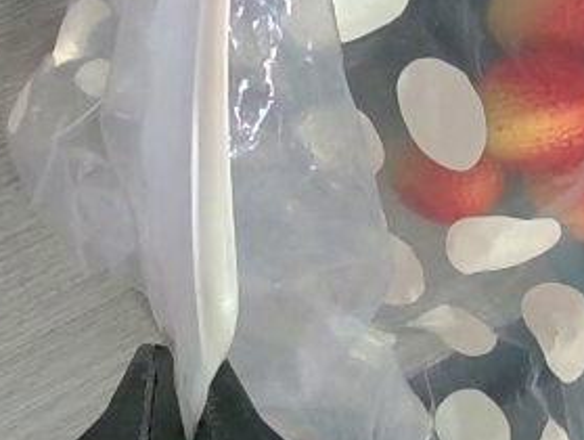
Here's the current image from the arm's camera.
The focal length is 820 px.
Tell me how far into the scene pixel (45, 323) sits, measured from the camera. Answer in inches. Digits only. 12
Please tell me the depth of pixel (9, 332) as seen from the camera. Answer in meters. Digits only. 0.31
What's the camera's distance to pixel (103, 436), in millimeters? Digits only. 100
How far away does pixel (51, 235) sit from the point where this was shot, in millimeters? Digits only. 311
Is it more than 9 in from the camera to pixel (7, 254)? Yes
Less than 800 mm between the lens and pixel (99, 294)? Yes
